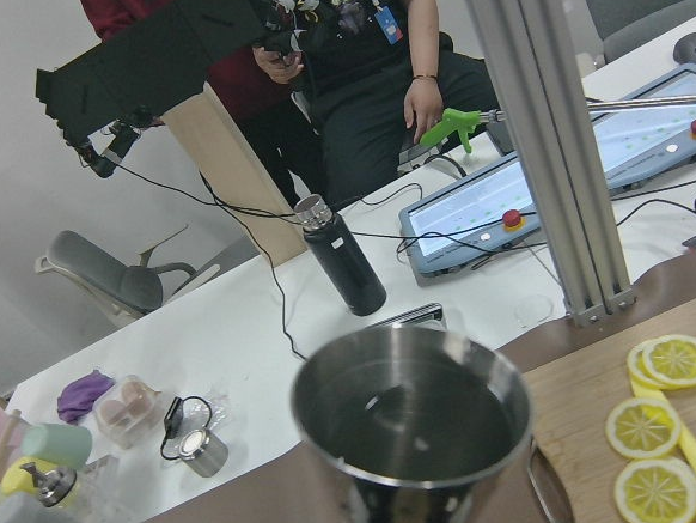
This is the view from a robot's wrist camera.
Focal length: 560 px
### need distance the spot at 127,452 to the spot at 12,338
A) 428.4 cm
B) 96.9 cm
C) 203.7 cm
C) 203.7 cm

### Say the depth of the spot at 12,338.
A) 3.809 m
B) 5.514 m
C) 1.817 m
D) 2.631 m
D) 2.631 m

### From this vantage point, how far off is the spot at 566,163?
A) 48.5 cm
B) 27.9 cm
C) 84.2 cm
A) 48.5 cm

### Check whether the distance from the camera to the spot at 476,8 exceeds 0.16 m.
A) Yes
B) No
A) Yes

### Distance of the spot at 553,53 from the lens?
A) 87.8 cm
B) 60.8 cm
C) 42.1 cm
C) 42.1 cm

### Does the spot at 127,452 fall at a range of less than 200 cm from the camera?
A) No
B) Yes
B) Yes

